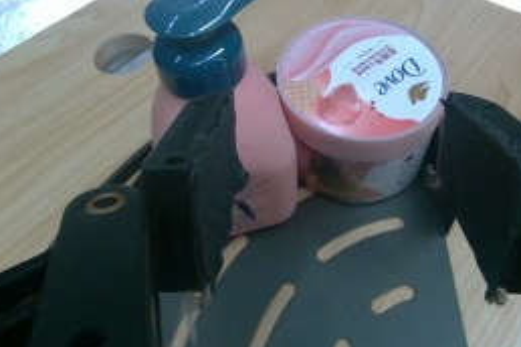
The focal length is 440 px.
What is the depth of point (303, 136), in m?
0.237
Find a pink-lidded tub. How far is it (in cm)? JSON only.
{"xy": [362, 75], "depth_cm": 24.7}
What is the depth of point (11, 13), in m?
1.386
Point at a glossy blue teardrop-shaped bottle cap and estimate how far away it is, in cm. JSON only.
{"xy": [198, 53], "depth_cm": 17.4}
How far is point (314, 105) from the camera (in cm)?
23.5
